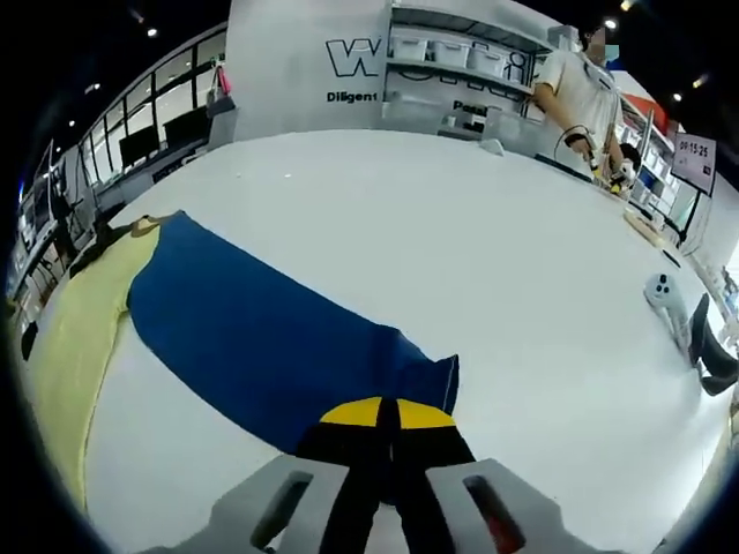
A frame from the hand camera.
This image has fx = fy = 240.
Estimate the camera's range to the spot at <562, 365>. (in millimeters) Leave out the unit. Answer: 139
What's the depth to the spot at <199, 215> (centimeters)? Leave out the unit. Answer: 27.4
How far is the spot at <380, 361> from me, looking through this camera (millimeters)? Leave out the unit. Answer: 140
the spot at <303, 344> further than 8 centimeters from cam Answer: Yes.
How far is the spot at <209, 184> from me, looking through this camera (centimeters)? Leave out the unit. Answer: 37.7
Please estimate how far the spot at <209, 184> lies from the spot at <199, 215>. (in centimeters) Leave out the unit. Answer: 17.4
